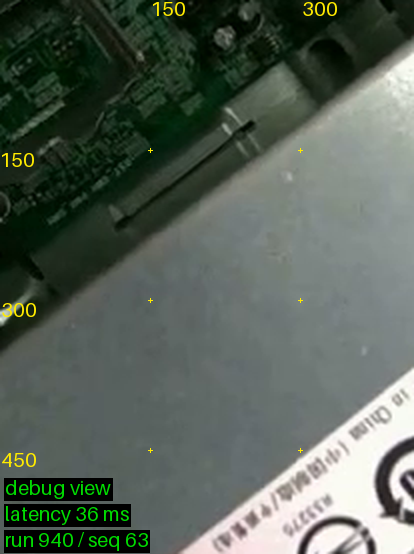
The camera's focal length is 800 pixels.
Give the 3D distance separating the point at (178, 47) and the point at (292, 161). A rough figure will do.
144 mm
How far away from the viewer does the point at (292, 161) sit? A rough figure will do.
56 mm
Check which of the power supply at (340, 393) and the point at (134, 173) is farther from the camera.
the point at (134, 173)
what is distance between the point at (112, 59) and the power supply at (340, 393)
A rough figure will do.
150 mm
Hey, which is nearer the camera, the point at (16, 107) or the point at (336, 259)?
the point at (336, 259)
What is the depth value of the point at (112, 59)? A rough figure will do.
191 mm
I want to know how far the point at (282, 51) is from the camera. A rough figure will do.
193 mm
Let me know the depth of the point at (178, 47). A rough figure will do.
191 mm
